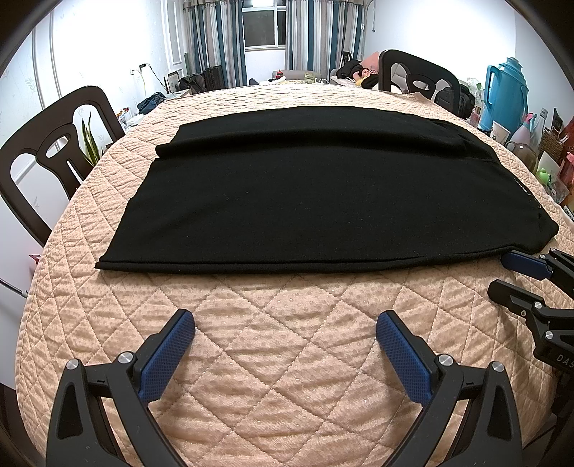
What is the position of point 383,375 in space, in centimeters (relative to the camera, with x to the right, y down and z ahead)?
(5.2, 6.6, 9.2)

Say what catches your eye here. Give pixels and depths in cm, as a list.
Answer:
- black pants (309, 194): 17.2 cm
- quilted table (287, 341): 10.6 cm

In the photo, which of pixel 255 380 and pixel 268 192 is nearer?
pixel 255 380

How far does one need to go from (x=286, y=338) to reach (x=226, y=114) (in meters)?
0.348

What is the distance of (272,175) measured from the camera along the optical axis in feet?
0.618

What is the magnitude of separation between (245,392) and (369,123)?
349mm

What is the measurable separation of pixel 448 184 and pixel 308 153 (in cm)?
16.4

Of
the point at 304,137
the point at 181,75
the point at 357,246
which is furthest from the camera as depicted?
the point at 181,75

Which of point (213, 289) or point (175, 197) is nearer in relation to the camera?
point (213, 289)

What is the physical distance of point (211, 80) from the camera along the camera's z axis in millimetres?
2829

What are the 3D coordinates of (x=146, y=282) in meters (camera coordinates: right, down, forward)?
(-0.092, 0.024, 0.127)

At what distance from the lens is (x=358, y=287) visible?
12.5cm

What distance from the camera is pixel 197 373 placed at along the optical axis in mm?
94

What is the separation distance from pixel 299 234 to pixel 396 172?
13.5 cm

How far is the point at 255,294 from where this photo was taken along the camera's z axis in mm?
123

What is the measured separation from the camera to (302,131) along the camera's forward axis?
22.7 centimetres

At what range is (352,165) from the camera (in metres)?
0.200

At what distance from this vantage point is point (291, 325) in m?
0.112
